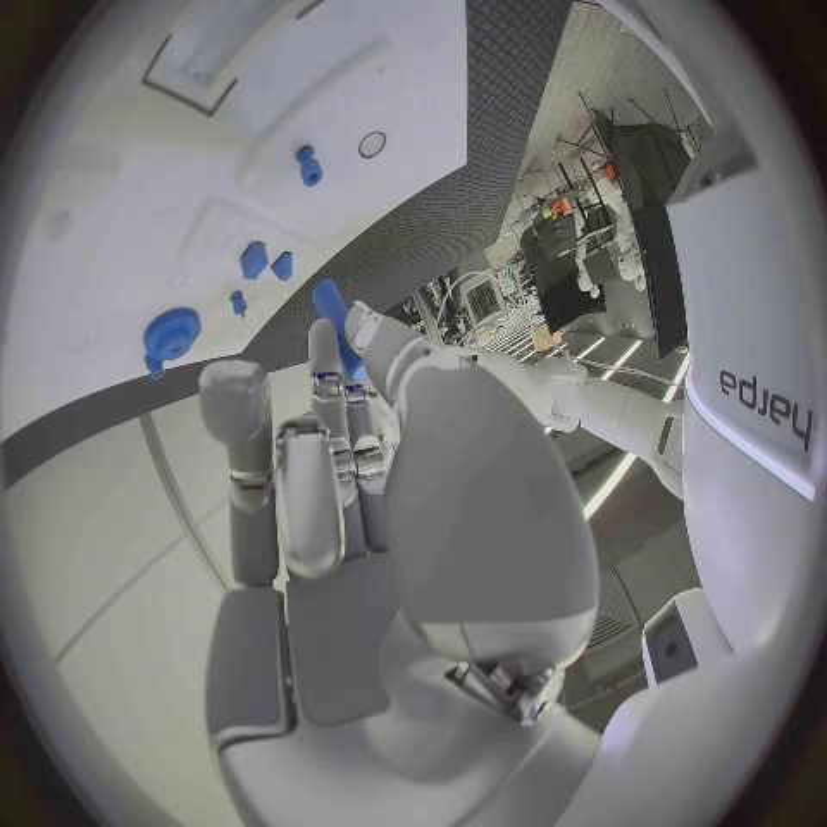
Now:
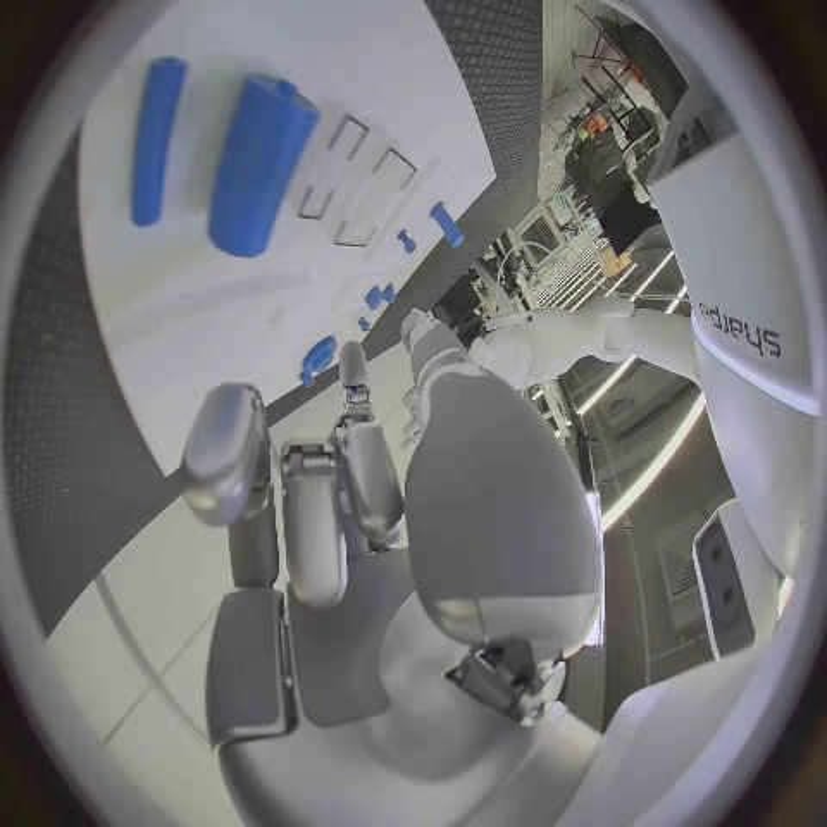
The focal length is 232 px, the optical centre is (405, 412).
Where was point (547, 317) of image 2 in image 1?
[494, 362]
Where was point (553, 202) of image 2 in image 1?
[501, 273]
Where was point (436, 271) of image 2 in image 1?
[374, 279]
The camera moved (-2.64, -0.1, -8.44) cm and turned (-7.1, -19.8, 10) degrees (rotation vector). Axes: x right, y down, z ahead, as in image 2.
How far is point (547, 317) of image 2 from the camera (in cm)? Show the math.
Same point in image 1: (494, 362)
Lens distortion: too large to triangulate
Depth by eye ≈ 34.5 cm
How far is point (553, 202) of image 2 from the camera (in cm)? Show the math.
Same point in image 1: (501, 273)
Lens distortion: too large to triangulate
Depth by eye ≈ 188.0 cm
